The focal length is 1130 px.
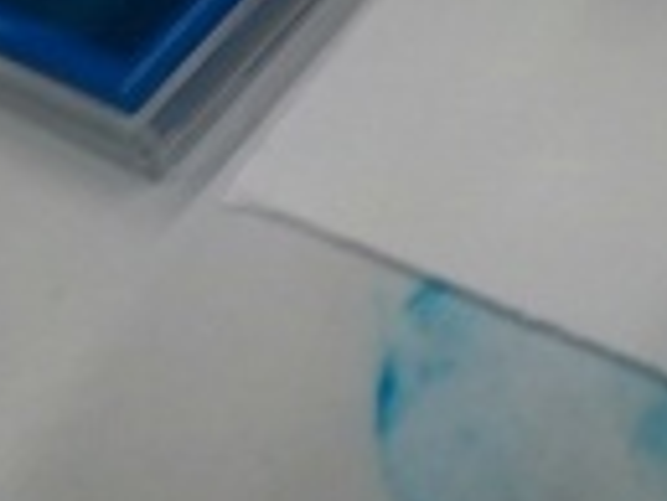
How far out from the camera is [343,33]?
19.3 cm

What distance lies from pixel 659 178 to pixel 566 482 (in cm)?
4.9

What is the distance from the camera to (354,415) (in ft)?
0.500

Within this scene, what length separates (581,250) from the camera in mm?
160

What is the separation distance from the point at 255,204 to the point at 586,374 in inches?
2.28

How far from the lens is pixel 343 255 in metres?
0.168

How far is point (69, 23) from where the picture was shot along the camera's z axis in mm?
186

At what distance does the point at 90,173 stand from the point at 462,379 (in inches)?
2.90

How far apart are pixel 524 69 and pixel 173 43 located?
56mm

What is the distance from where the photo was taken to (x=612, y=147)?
0.554 ft

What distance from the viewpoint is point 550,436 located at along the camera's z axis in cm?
14.5

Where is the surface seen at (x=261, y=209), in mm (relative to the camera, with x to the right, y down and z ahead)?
(-11, -6, 175)

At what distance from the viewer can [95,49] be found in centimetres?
18.2

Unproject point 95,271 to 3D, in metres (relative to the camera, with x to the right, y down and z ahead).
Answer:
(-0.037, 0.003, 0.175)

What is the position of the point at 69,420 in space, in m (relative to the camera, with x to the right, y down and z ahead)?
(-0.038, 0.025, 0.161)

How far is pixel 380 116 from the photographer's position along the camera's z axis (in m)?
0.181
